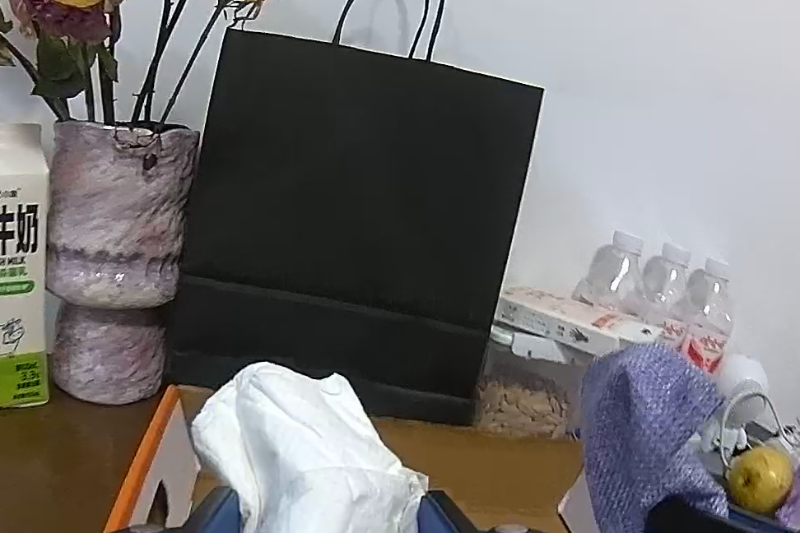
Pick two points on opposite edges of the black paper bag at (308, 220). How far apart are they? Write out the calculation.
Physical span ≈ 25.4 cm
Opposite edges: (189, 198), (508, 259)
Apparent span = √((508 - 189)² + (259 - 198)²) = 325 px
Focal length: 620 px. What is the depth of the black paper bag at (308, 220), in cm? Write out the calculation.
Distance from the camera = focal length · physical span / apparent span = 620 · 25.4 / 325 = 48.5 cm
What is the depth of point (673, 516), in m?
0.15
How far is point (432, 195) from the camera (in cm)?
45.7
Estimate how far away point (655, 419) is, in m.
0.15
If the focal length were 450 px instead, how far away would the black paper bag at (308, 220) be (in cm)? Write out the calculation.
Distance from the camera = focal length · physical span / apparent span = 450 · 25.4 / 325 = 35.2 cm
